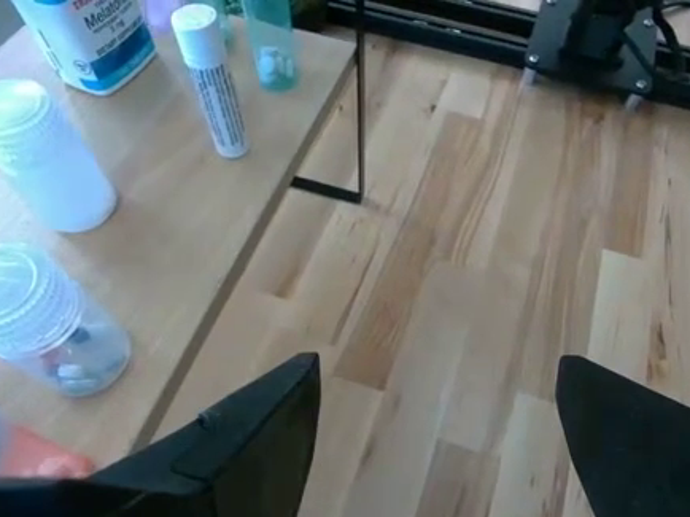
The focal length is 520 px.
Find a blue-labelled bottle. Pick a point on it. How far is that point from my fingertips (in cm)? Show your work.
Where the fingertips would meet: at (450, 381), depth ≈ 11.0 cm
Blue-labelled bottle: at (269, 50), depth ≈ 27.8 cm
Forward = object depth - fingertip depth = 27.8 - 11.0 = 16.8 cm
Right of the fingertips ≈ -8.2 cm
Down from the fingertips ≈ -15.0 cm
Total distance = sqrt(forward^2 + right^2 + down^2) = sqrt(16.8^2 + (-8.2)^2 + (-15.0)^2) = 24.0 cm
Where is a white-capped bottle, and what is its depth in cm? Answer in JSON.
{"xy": [202, 26], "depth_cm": 20.7}
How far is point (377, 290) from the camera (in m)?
0.399
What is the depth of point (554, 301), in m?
0.400
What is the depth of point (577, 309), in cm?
39.8
